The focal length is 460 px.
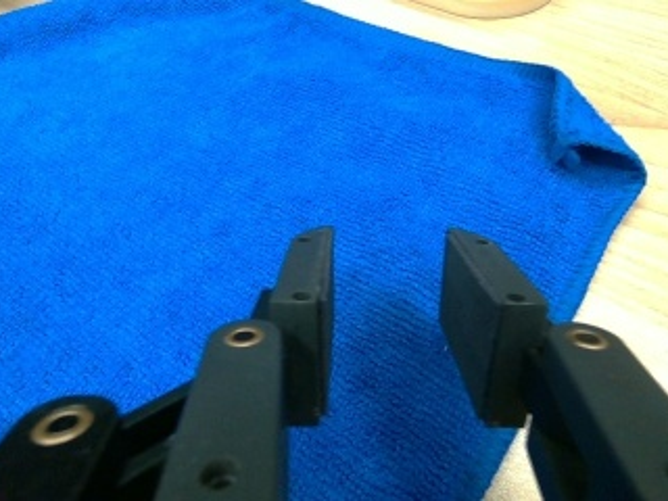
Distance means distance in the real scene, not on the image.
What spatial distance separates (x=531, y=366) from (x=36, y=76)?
24.3 centimetres

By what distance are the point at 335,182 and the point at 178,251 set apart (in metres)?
0.056

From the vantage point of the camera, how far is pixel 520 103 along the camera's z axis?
0.535 ft

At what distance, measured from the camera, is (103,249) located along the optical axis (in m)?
0.152

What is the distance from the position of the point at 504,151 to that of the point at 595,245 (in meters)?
0.044

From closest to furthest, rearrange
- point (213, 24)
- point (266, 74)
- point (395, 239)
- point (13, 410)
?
point (13, 410), point (395, 239), point (266, 74), point (213, 24)

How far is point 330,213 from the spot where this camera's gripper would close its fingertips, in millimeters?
44

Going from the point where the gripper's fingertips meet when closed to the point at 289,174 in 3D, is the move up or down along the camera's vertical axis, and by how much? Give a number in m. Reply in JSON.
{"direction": "up", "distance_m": 0.033}

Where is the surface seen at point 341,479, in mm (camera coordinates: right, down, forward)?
(2, 54, 106)

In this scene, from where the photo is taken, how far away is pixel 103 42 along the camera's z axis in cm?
22.5

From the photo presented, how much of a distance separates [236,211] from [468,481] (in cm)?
10.5

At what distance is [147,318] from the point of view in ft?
0.446

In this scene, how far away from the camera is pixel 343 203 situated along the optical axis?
15.0cm

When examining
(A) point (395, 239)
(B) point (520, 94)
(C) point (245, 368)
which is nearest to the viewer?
(C) point (245, 368)

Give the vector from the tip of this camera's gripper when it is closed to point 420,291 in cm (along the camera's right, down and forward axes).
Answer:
(1.1, 0.5, 1.7)

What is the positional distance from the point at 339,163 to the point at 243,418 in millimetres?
119

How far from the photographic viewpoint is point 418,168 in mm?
154

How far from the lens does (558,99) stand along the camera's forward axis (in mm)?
152

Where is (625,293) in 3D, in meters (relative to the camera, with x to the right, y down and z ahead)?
(0.080, 0.012, 0.121)

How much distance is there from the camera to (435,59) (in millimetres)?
186

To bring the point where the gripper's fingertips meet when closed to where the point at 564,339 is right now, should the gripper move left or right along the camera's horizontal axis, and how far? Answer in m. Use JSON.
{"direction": "right", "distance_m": 0.021}

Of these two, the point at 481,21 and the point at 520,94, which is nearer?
the point at 520,94

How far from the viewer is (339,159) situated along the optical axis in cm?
16.1

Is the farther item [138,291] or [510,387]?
[138,291]

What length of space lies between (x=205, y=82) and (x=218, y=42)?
3.0cm

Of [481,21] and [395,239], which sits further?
[481,21]

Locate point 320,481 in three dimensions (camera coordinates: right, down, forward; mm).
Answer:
(-3, 53, 104)
